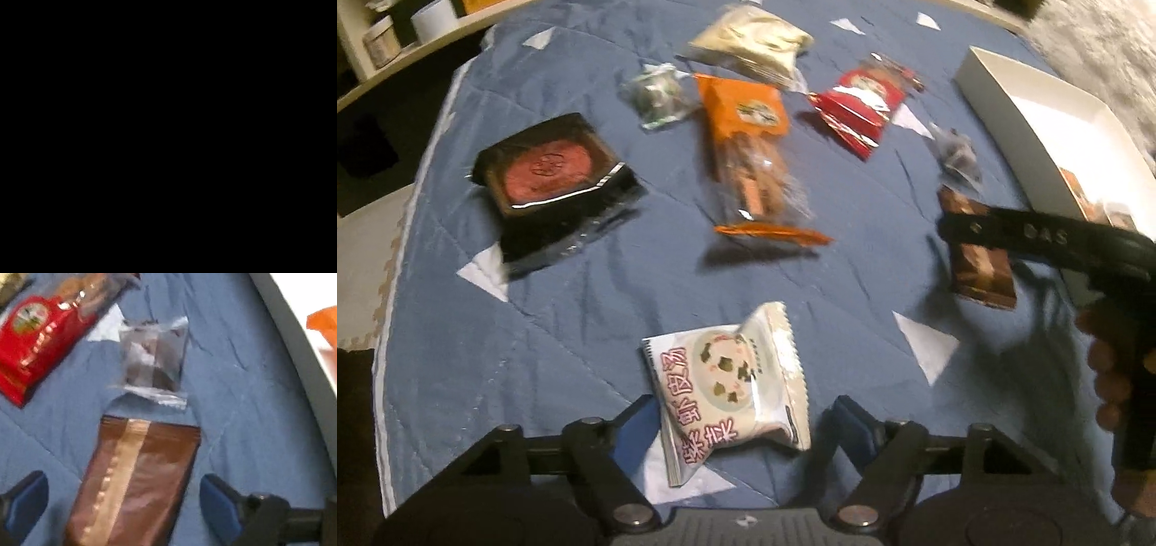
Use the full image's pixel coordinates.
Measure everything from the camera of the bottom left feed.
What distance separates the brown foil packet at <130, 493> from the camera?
About 0.149 m
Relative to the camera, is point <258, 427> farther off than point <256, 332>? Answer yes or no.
No
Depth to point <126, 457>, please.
About 0.158 m
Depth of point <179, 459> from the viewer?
About 0.155 m
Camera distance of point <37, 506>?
About 0.114 m
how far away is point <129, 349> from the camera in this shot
About 0.191 m
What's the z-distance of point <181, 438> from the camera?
About 0.161 m
